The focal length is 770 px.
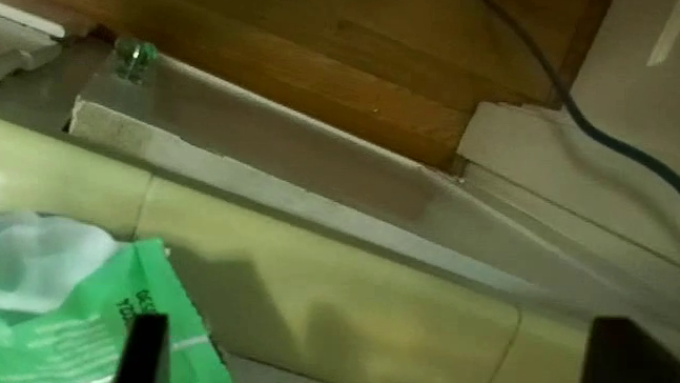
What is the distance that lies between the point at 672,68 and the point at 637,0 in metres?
0.168

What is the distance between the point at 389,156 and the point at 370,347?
0.821 m

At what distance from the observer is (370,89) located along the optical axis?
117.8cm

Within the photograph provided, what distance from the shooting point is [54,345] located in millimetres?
203

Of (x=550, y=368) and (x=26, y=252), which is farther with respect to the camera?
(x=550, y=368)

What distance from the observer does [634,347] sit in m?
0.150

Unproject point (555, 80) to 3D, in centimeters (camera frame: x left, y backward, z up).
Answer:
(-31.5, -123.2, 16.2)

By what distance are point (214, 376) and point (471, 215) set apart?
614mm

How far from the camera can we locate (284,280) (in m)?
0.284

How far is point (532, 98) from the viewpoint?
1241mm

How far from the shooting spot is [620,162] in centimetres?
88.7

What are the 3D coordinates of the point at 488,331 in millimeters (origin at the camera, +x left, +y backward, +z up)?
(-57, -309, -55)

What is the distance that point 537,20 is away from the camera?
47.76 inches

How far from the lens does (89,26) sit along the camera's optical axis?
42.01 inches

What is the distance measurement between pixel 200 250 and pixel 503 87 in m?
1.012

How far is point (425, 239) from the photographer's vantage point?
0.349m

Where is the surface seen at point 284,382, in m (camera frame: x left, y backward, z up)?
(0.022, -0.299, -0.075)

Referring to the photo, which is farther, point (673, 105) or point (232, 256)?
point (673, 105)

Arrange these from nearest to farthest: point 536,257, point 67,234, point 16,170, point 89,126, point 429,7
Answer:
1. point 67,234
2. point 16,170
3. point 89,126
4. point 536,257
5. point 429,7

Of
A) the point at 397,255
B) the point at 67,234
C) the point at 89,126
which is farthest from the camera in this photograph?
the point at 89,126

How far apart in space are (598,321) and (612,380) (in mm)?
13

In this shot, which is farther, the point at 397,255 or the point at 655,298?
the point at 655,298

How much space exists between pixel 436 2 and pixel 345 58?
0.152 m
